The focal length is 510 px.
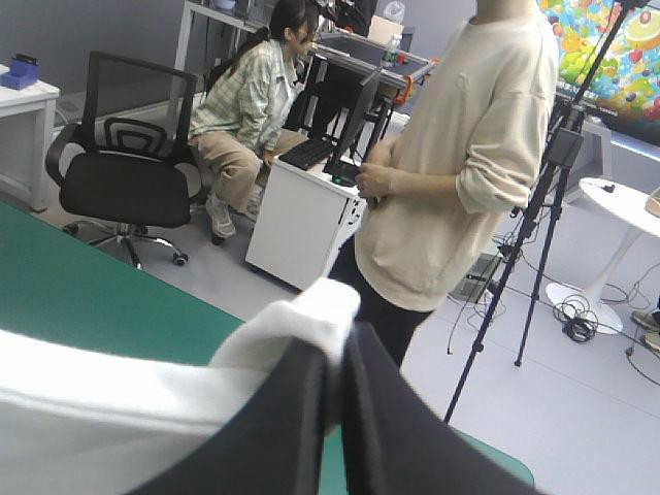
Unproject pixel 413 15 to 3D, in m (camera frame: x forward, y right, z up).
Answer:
(3.955, 0.649, 1.604)

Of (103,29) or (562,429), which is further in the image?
(103,29)

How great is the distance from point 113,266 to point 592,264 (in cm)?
331.1

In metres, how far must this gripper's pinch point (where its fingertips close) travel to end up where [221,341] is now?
0.817

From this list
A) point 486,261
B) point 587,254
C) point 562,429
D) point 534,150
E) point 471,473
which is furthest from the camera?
point 587,254

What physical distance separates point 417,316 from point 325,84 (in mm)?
1915

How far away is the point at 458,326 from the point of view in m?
2.555

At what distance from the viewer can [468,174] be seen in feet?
3.348

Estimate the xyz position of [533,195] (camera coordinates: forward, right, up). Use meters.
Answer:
(1.619, 0.647, 0.090)

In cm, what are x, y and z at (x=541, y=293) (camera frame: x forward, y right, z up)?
(308.5, 128.1, -41.9)

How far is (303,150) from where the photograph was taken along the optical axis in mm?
2470

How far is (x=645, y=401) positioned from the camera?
8.181 ft

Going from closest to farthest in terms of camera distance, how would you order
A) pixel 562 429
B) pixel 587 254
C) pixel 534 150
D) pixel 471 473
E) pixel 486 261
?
pixel 471 473 → pixel 534 150 → pixel 562 429 → pixel 486 261 → pixel 587 254

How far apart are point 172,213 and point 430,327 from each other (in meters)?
1.322

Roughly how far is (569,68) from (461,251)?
346.8cm

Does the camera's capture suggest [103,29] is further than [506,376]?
Yes

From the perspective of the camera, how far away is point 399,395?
0.086m

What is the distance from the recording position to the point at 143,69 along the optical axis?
216.6 centimetres

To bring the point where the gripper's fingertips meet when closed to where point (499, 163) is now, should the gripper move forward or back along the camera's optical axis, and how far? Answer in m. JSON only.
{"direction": "forward", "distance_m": 0.877}

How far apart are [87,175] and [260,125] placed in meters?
0.747

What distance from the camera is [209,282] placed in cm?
236.1

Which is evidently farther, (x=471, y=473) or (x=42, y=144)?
(x=42, y=144)

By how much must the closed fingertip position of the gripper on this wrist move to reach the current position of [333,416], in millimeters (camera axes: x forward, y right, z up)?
(-13, 0, -9)

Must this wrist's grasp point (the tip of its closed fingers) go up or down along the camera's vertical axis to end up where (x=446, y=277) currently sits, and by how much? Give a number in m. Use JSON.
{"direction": "down", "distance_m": 0.092}

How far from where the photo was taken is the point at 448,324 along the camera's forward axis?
254.8cm

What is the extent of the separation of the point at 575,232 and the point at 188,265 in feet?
8.439

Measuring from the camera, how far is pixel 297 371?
0.093 m
